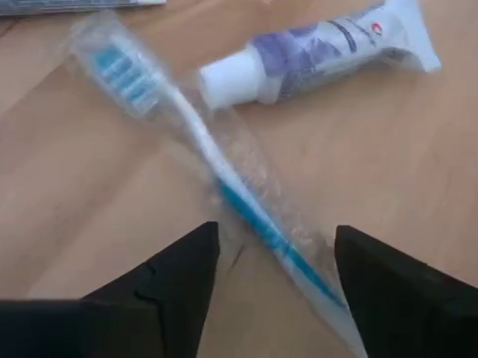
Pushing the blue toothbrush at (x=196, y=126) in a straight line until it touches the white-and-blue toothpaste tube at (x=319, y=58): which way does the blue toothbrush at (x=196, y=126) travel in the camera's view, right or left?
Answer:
Right
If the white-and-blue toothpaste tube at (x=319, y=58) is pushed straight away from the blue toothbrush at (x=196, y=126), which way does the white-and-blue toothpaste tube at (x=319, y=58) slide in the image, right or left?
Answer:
Right
